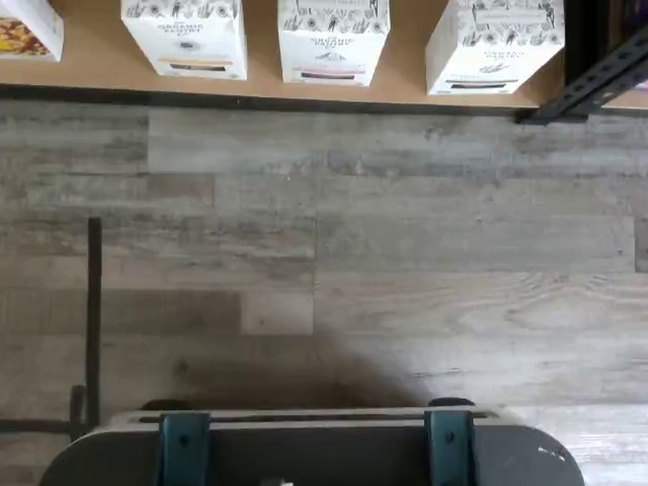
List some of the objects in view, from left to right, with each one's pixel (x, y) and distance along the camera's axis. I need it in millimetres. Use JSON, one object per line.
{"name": "white box", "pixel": [206, 38], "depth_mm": 709}
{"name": "white box", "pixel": [325, 42], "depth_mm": 690}
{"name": "white box", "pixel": [484, 47], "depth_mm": 677}
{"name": "black metal shelf post", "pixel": [595, 76], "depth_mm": 739}

